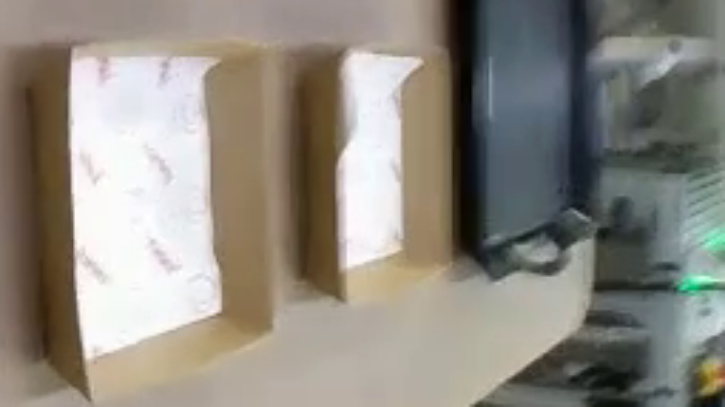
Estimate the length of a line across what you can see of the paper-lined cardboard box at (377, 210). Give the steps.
Actual size ≈ 15.2 cm
Endpoints: (375, 52), (379, 296)
Size in the image = sqrt((379 - 375)^2 + (296 - 52)^2) = 244 px
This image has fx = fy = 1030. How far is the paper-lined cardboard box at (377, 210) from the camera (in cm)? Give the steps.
Depth = focal length * actual size / size in the image = 1030 * 15.2 / 244 = 64.2 cm
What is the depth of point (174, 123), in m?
0.483
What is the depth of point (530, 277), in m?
0.933
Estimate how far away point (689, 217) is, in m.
2.382
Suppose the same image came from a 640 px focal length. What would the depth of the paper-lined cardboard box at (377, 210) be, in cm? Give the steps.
Depth = focal length * actual size / size in the image = 640 * 15.2 / 244 = 39.9 cm
